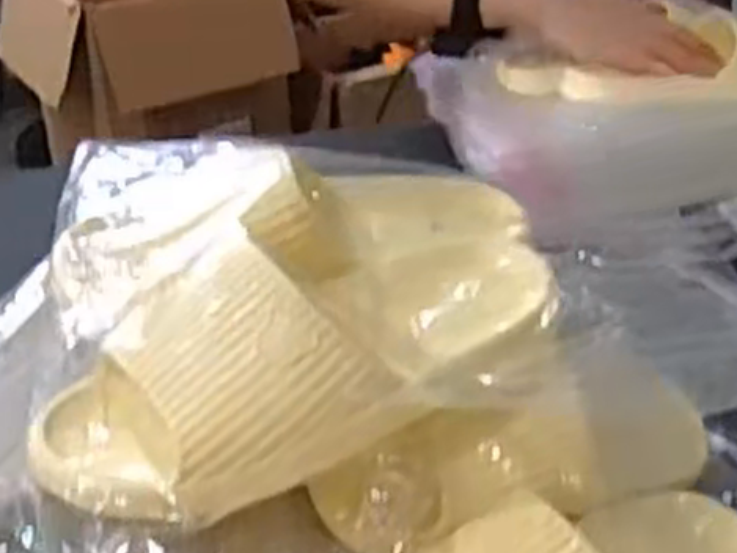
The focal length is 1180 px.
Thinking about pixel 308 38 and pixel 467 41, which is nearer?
pixel 467 41

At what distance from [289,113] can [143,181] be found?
1.985 metres

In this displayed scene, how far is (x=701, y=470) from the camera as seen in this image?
0.655 meters

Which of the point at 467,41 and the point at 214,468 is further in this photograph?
the point at 467,41

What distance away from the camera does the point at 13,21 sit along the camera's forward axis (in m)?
2.621

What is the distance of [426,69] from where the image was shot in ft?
3.598

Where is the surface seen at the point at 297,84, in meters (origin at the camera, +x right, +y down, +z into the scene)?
(-0.153, -0.417, 2.550)

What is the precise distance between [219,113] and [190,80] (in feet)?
0.347

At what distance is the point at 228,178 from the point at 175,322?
0.366 ft

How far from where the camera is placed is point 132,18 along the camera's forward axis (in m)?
2.225

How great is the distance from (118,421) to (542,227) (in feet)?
1.473

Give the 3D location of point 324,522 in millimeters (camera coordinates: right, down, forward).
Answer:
(-19, 106, 516)

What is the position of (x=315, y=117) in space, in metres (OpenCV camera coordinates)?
(-0.118, -0.351, 2.593)

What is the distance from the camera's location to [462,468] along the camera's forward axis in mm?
519

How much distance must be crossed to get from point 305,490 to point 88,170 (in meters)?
0.225

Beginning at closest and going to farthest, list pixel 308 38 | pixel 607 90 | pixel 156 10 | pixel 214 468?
pixel 214 468 → pixel 607 90 → pixel 156 10 → pixel 308 38

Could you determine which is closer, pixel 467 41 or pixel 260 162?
pixel 260 162

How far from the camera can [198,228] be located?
0.549 m

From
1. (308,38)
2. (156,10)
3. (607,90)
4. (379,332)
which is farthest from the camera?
(308,38)

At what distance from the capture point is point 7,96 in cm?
269.8

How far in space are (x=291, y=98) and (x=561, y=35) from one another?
1562 mm

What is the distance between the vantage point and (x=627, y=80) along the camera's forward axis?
1014mm

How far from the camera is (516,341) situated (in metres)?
0.516
